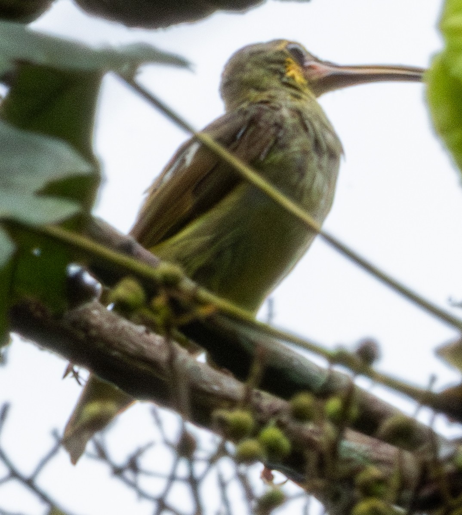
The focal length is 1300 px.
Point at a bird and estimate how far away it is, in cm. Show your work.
Location: (233, 206)
Edges: (72, 459), (322, 60)
Span in the image = sqrt((322 - 72)^2 + (459 - 60)^2) = 471 px
Real span ≈ 14.0 cm
Distance = focal length * real span / span in the image = 1300 * 14.0 / 471 = 38.6 cm
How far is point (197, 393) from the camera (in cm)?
28.5
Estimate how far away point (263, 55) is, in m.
0.461
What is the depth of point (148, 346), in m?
0.287
